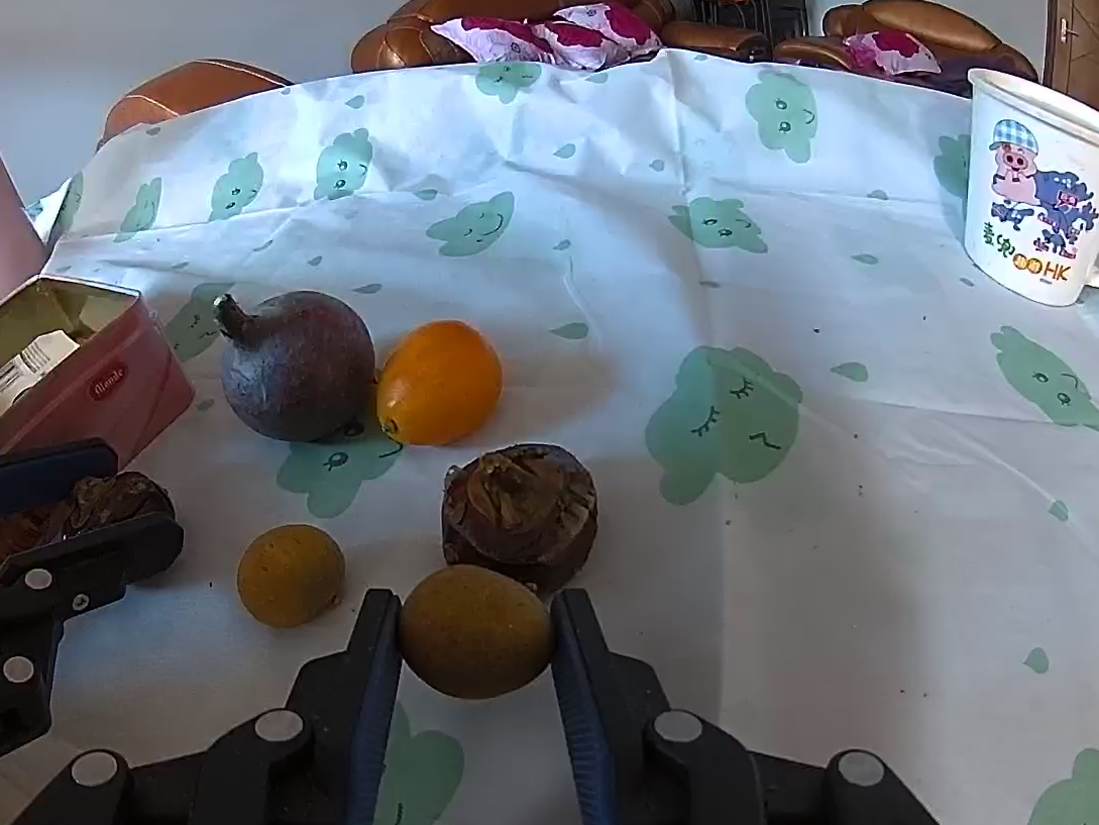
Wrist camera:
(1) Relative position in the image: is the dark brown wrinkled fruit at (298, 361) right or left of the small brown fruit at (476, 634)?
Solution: Left
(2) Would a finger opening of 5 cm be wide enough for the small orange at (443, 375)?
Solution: Yep
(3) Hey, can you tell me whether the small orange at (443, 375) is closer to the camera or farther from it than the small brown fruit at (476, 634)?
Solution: Farther
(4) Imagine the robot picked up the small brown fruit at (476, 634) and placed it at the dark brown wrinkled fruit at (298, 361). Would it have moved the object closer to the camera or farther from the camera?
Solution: Farther
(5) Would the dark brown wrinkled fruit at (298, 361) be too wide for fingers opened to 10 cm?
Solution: Nope
